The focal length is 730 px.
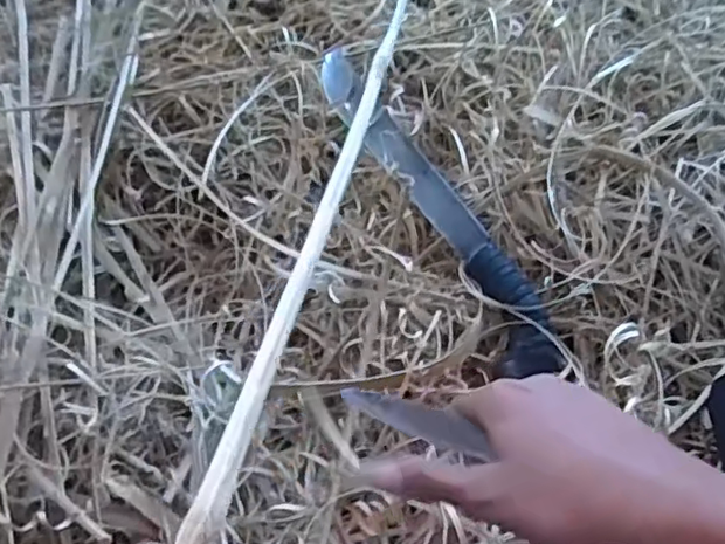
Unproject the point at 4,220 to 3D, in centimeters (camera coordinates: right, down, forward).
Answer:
(-35.8, -5.2, 75.2)

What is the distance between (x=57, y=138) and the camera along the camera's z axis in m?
0.76

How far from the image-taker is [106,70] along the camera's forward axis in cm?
76.7

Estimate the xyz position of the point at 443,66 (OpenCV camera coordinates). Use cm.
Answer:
(7.9, -19.9, 69.7)

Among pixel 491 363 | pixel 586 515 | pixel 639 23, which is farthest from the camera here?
pixel 639 23

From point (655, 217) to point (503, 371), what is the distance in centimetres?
20.1

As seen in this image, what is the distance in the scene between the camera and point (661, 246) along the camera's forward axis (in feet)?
2.01

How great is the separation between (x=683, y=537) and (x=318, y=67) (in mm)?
578

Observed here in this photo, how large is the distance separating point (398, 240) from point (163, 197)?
241mm

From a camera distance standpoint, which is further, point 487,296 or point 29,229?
point 29,229

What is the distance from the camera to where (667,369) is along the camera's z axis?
1.915 ft

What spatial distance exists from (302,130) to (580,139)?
10.50 inches

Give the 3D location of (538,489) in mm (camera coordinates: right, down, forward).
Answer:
(74, 91, 299)

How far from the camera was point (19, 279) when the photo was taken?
67.5cm

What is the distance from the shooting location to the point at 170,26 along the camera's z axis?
78.8 cm

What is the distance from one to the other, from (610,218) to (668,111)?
0.377 ft

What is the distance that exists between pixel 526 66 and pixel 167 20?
0.39 meters

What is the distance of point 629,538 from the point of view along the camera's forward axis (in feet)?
0.92

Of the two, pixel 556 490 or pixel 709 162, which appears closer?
pixel 556 490

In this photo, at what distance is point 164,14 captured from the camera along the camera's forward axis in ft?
2.60

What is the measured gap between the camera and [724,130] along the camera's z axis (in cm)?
65.2

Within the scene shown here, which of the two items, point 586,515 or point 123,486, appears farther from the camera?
point 123,486

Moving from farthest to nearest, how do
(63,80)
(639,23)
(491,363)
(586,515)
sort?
(63,80) > (639,23) > (491,363) > (586,515)
